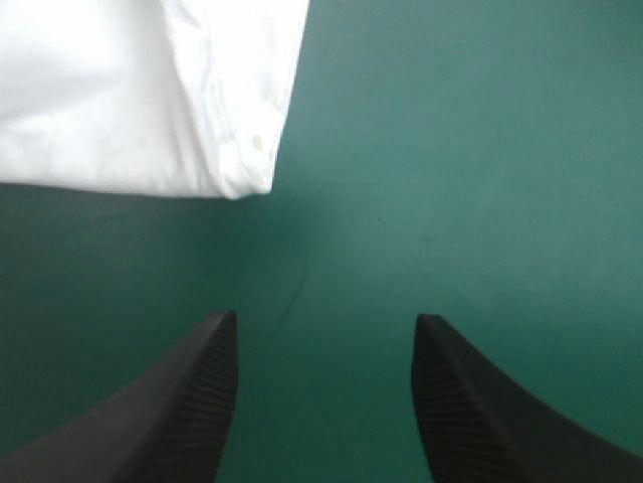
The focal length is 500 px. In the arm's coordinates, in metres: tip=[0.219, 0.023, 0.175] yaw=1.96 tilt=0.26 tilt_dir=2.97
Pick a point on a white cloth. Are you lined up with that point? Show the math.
White cloth: pixel (159, 98)
Where the gripper would land: (291, 259)
Offset right in the image ≈ -0.054 m
Offset up in the image ≈ 0.066 m
Image right, in the arm's axes = (cos(yaw), sin(yaw)) = (cos(1.96), sin(1.96)) = (-0.379, 0.925)
Image up, in the arm's axes = (-sin(yaw), cos(yaw)) = (-0.925, -0.379)
Move = offset right × image right + offset up × image up = -0.054 × (-0.379, 0.925) + 0.066 × (-0.925, -0.379) = (-0.041, -0.075) m
Target = tip + move = (0.219, 0.023) + (-0.041, -0.075) = (0.178, -0.052) m
Distance to move = √((-0.041)² + (-0.075)²) = 0.085 m
Lined up (within 0.02 m)? 0.085 ≥ 0.02, so no
